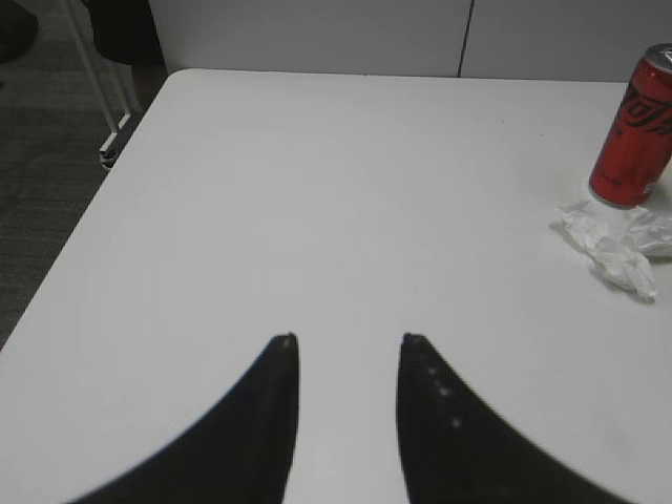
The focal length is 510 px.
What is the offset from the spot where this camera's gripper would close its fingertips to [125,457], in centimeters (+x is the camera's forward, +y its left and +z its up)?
(22.1, 14.2, -11.2)

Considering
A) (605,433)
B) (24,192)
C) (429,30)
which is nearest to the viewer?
(605,433)

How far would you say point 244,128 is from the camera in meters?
0.61

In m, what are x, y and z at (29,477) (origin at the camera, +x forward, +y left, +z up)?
(0.331, 0.197, -0.154)

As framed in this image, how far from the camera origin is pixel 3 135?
1.82 meters

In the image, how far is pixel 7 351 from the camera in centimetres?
39.8

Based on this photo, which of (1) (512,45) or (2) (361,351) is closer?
(2) (361,351)

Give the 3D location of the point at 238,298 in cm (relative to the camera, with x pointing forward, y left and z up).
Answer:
(43.4, 8.4, -5.2)

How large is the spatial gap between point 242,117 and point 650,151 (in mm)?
434

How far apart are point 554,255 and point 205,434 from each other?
1.475 ft

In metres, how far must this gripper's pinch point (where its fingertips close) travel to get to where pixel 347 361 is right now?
0.28

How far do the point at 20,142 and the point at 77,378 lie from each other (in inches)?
68.20

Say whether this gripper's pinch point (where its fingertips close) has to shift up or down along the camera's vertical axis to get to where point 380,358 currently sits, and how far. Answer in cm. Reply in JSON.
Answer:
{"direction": "down", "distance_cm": 6.1}

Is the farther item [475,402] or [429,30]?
[429,30]

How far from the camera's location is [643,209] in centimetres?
47.3

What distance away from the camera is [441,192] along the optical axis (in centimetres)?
53.2

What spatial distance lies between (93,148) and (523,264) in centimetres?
168.1

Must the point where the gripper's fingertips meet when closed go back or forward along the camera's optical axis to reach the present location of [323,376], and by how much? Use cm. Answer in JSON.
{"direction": "forward", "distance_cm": 26.3}

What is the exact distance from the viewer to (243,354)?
0.40 meters

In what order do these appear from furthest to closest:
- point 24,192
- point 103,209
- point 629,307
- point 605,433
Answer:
point 24,192 > point 103,209 > point 629,307 > point 605,433

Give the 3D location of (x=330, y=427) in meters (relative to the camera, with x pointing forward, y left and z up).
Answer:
(0.355, 0.006, -0.131)

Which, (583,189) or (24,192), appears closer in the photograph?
(583,189)

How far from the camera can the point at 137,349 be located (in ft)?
1.31

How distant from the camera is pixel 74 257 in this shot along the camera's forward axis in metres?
0.47

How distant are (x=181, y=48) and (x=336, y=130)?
0.26m

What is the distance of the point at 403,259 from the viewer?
466 millimetres

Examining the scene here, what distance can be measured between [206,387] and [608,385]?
293mm
